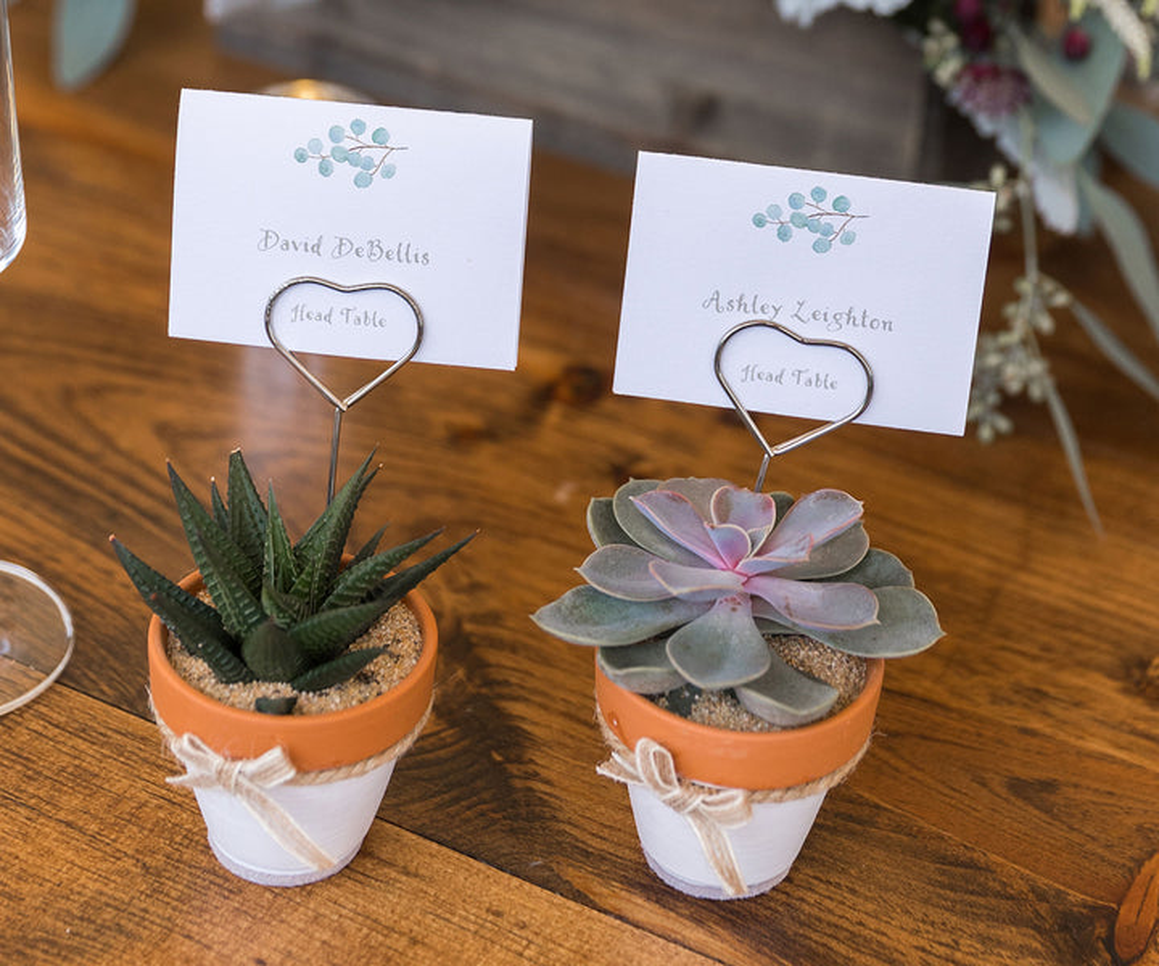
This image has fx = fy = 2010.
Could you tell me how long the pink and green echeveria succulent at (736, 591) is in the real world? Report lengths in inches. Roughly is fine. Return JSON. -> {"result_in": 4}
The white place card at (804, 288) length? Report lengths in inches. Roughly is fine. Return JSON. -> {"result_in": 4}
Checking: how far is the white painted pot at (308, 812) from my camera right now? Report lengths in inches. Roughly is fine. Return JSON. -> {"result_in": 19}
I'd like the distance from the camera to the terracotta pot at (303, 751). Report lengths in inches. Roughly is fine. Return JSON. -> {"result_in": 18}
